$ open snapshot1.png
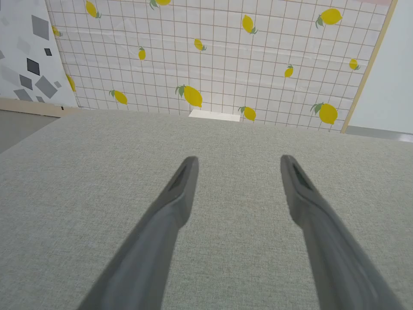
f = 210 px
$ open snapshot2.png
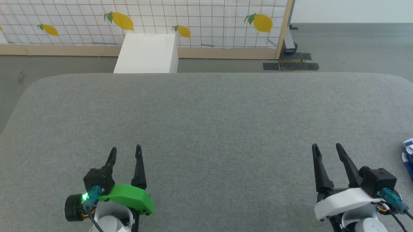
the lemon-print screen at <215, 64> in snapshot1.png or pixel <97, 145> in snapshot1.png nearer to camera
Depth-wise, of the lemon-print screen at <215, 64> in snapshot1.png and pixel <97, 145> in snapshot1.png, the nearer is pixel <97, 145> in snapshot1.png.

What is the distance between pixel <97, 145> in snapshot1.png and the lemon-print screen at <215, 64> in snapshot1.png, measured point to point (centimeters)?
Measured in 3D, the distance from pixel <97, 145> in snapshot1.png to the lemon-print screen at <215, 64> in snapshot1.png is 62.3 centimeters.

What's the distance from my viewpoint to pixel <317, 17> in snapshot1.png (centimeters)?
From the lens, pixel <317, 17> in snapshot1.png is about 65.7 centimeters away.

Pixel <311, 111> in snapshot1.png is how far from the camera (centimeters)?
The distance from the camera to pixel <311, 111> in snapshot1.png is 84.7 centimeters.

